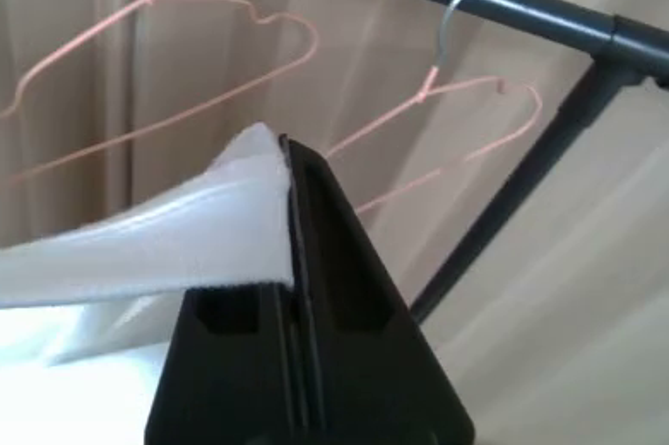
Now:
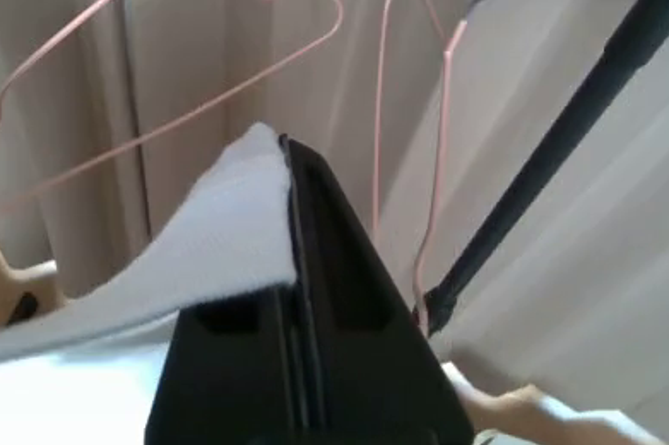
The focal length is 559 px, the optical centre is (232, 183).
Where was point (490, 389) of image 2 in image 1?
hidden
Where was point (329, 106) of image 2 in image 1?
[326, 136]
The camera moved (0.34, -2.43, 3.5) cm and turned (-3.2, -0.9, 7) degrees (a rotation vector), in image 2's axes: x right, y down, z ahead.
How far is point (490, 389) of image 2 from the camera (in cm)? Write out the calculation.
Match in image 1: hidden, so can't triangulate
Depth ≈ 125.3 cm
